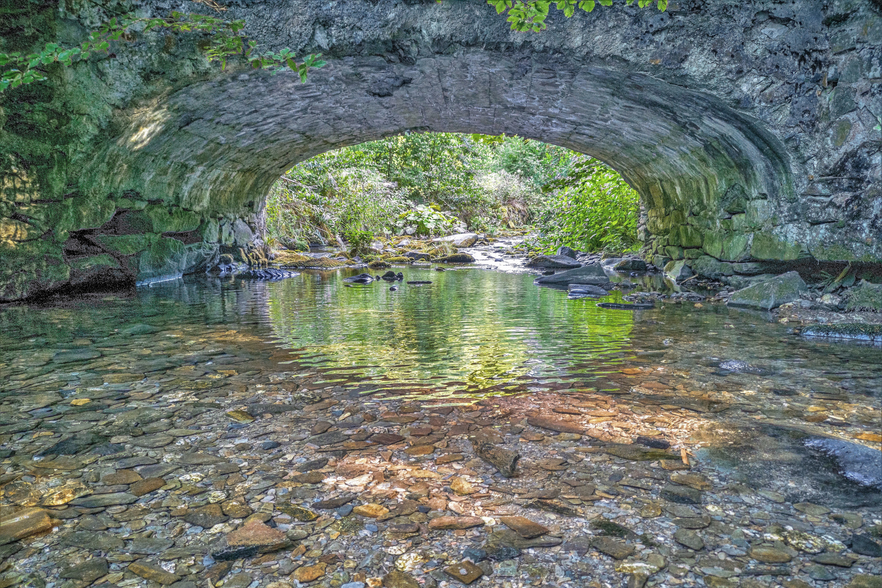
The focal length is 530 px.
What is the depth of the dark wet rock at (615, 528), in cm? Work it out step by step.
Endpoints: (590, 521), (632, 537)
Actual span ≈ 12.2 cm
Apparent span = √((632 − 590)² + (537 − 521)²) = 45 px
Depth = focal length × actual span / apparent span = 530 × 12.2 / 45 = 143.7 cm
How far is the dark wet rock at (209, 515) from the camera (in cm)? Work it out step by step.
Endpoints: (185, 520), (221, 507)
Actual span ≈ 11.0 cm
Apparent span = √((221 − 185)² + (520 − 507)²) = 38 px
Depth = focal length × actual span / apparent span = 530 × 11.0 / 38 = 153.4 cm
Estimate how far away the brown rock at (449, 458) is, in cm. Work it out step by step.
Endpoints: (435, 460), (462, 455)
Actual span ≈ 9.8 cm
Apparent span = √((462 − 435)² + (460 − 455)²) = 27 px
Depth = focal length × actual span / apparent span = 530 × 9.8 / 27 = 192.4 cm
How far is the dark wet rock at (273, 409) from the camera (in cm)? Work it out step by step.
Endpoints: (247, 412), (299, 407)
Actual span ≈ 23.3 cm
Apparent span = √((299 − 247)² + (412 − 407)²) = 52 px
Depth = focal length × actual span / apparent span = 530 × 23.3 / 52 = 237.5 cm
